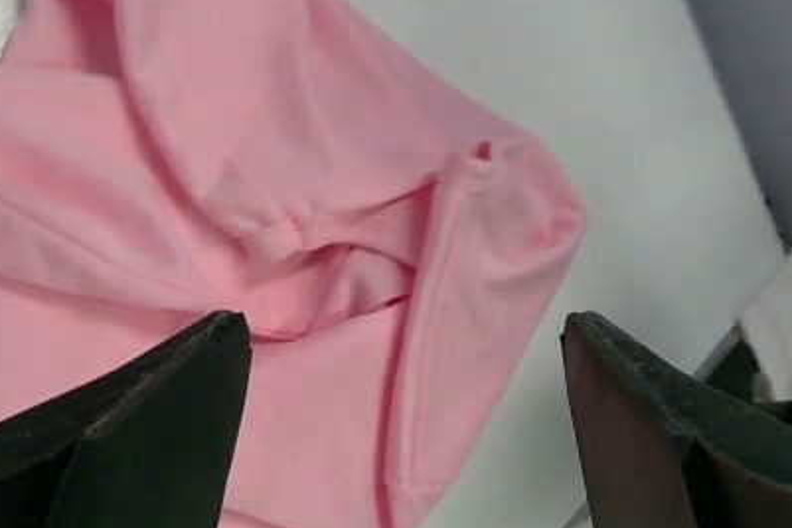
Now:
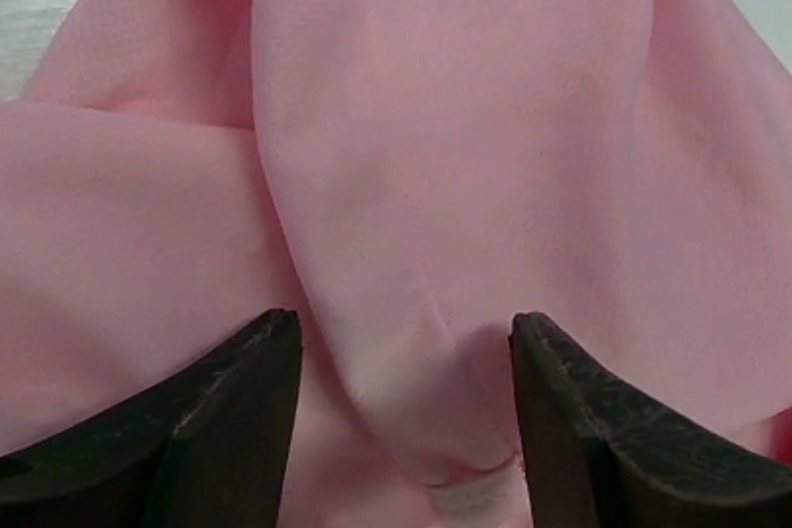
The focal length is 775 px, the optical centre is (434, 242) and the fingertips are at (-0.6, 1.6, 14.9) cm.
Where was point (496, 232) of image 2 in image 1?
[254, 115]
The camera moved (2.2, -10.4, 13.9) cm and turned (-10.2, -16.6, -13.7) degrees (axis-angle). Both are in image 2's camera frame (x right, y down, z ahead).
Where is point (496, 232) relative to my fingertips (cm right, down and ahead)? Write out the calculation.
Same point in image 1: (254, 115)
Lens distortion: small
Without the rotation = (254, 115) rotated by (10.2, 16.6, 13.7) degrees = (530, -42)
Shift in y = -42 - 232 = -274 px
Pixels from centre = -42 - 242 = -284 px
Depth = (focal length * move down - pixels from centre * move ahead) / shift = (775 * (-10.4) - (-284) * 13.9) / (-274) = (-8060 - (-3947.6)) / (-274) = -4112.4 / (-274) = 15.0 cm
Right of the camera = (x - centre x) * depth / focal length = (496 - 434) * 15.0 / 775 = 1.2 cm
Down from the camera = (y - centre y) * depth / focal length = (232 - 242) * 15.0 / 775 = -0.2 cm
From the fingertips = (right, down, depth) - fingertips = (1.2, -0.2, 15.0) - (-0.6, 1.6, 14.9) = (1.8, -1.8, 0.1) cm
Between the fingers? maybe
